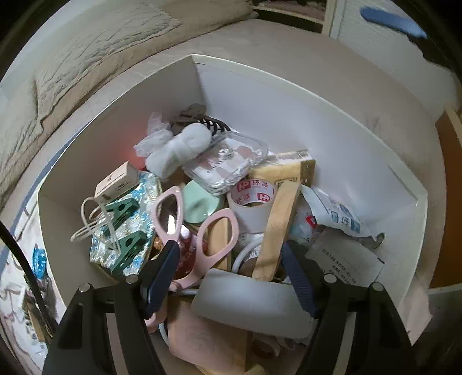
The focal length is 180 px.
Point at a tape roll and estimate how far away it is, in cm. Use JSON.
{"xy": [252, 218], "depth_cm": 14.6}
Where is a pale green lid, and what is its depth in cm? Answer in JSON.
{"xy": [201, 203], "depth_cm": 16.8}
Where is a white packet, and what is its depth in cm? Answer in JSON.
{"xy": [329, 213], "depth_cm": 13.5}
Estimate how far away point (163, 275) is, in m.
0.078
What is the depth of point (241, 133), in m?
0.249
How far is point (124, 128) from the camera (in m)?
0.177
